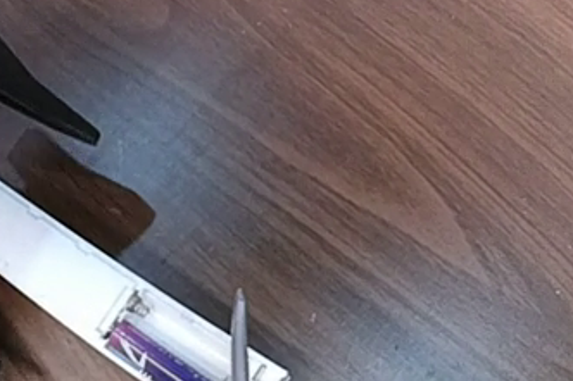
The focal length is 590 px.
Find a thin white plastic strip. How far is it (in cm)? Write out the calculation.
Position in the image: (97, 299)
Opposite edges: (71, 329), (117, 262)
Span in the image = √((117 − 71)² + (329 − 262)²) = 81 px
Actual span ≈ 2.9 cm
Depth = focal length × actual span / span in the image = 590 × 2.9 / 81 = 21.1 cm
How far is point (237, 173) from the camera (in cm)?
23.2
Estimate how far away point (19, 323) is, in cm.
22.3
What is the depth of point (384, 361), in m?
0.20
